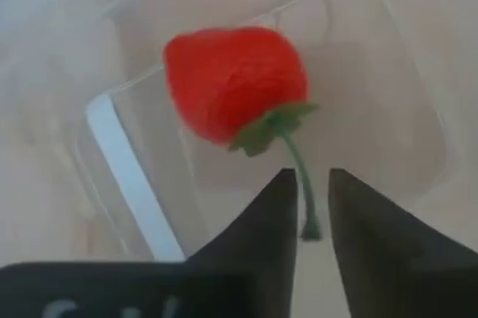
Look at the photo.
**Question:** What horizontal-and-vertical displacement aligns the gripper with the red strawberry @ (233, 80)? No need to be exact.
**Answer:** 2 centimetres left; 3 centimetres up

